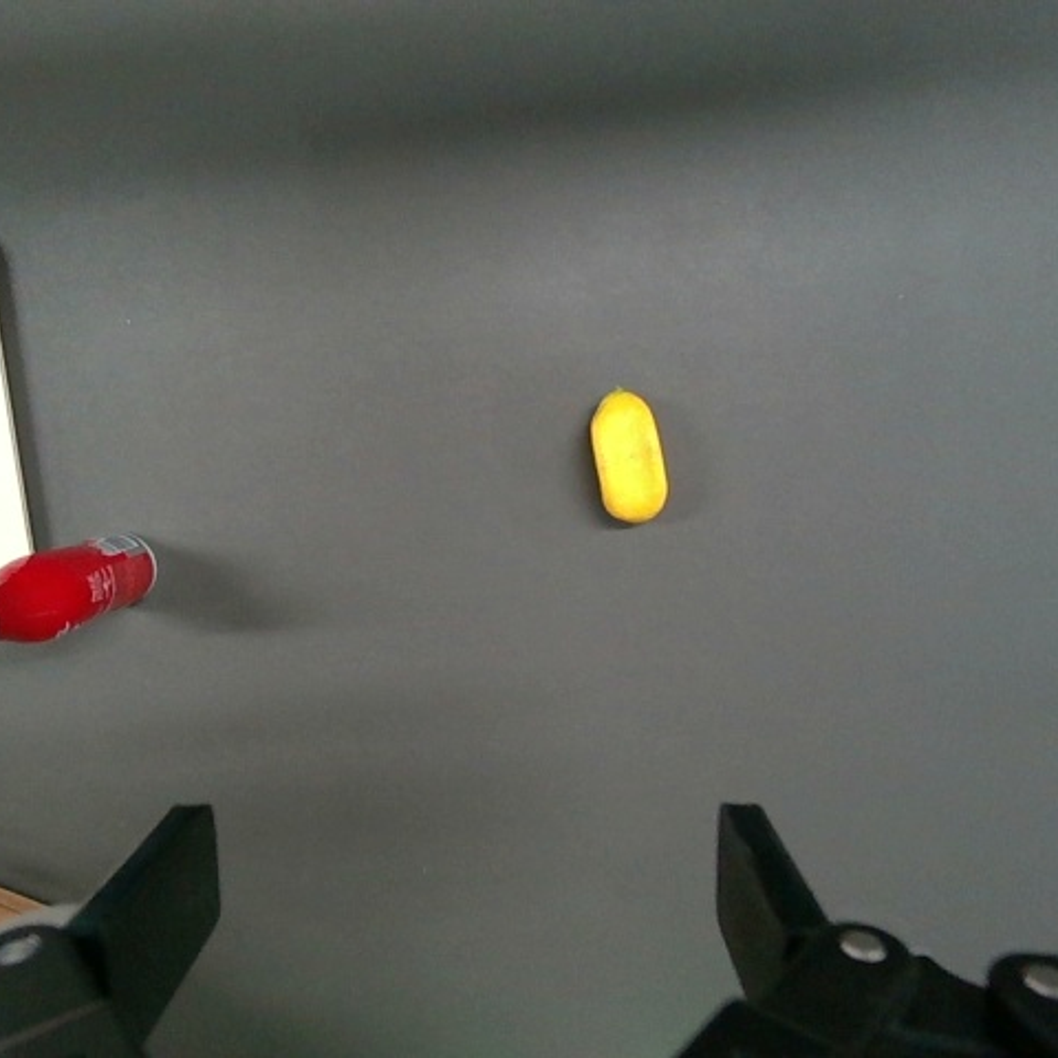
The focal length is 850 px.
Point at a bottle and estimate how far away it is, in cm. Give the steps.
Location: (47, 594)
Opposite edges: (20, 558), (54, 637)
Apparent span = √((54 − 20)² + (637 − 558)²) = 86 px
Physical span ≈ 5.0 cm
Depth = focal length × physical span ÷ apparent span = 850 × 5.0 ÷ 86 = 49.4 cm
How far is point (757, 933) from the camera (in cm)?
11.1
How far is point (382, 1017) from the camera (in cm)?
64.3
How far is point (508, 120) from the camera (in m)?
0.573
